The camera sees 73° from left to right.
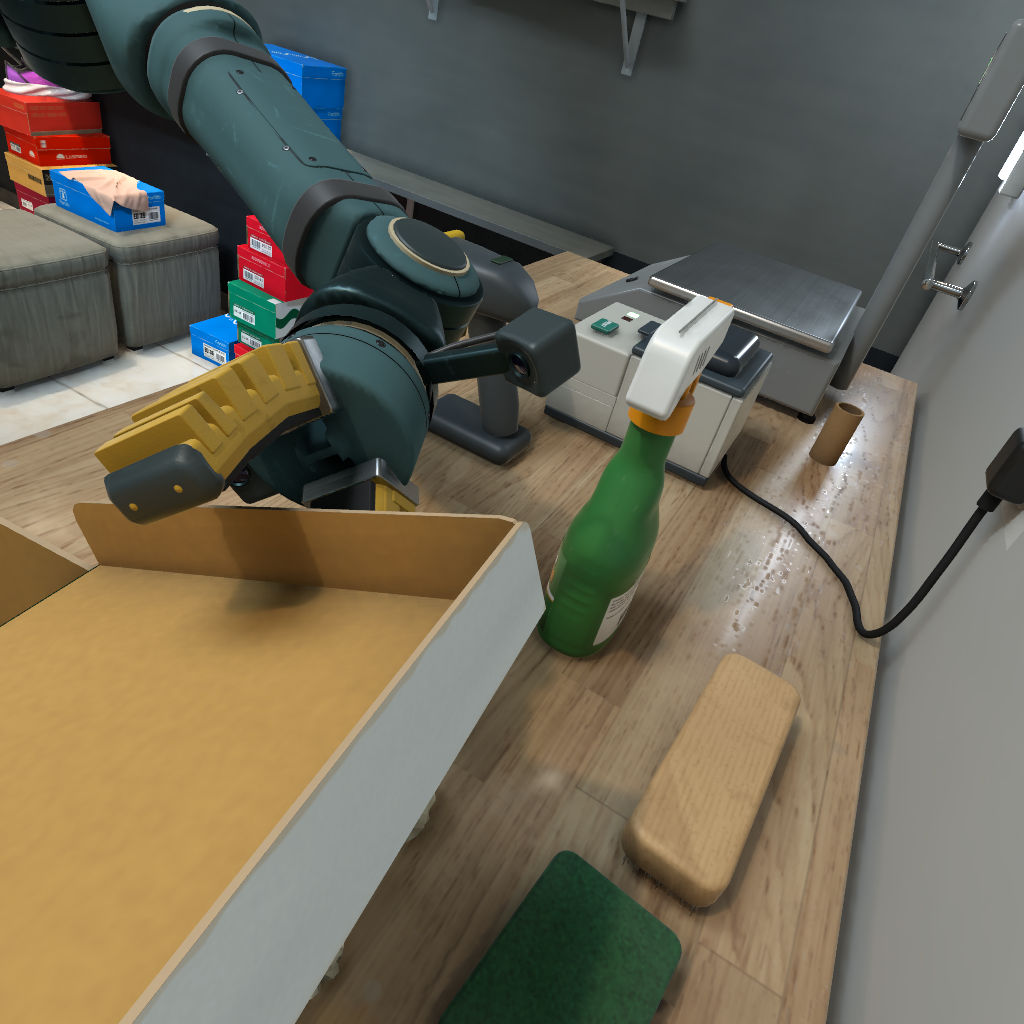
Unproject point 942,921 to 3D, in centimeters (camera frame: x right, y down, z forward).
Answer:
(18.0, 17.1, 28.9)

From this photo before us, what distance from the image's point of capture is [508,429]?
0.619 m

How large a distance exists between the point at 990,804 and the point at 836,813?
117 mm

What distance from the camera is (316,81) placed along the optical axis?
204.4cm

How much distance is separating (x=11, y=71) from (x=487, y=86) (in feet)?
6.041

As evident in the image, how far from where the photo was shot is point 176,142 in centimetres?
258.6

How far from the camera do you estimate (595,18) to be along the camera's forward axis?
5.680ft

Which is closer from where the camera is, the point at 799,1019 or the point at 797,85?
the point at 799,1019

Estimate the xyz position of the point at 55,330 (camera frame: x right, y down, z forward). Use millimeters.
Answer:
(-1389, -552, 2106)

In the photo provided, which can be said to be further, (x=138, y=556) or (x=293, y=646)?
(x=138, y=556)

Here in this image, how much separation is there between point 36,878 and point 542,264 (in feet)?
3.681

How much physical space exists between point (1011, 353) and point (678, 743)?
0.552 metres

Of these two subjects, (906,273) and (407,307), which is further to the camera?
(906,273)

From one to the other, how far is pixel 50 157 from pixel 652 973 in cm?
328.6

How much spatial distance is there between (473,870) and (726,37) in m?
1.885

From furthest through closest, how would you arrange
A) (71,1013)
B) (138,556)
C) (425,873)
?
(425,873) > (138,556) > (71,1013)

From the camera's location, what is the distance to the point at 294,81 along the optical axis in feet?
6.599

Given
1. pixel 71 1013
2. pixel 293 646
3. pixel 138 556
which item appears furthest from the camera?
pixel 138 556

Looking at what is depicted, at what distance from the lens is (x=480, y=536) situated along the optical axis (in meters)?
0.197

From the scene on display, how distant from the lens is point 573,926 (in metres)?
0.291

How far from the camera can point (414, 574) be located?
215 millimetres

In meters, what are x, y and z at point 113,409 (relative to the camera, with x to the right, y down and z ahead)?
(-0.328, -0.084, 0.570)

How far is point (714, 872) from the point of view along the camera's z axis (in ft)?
1.049
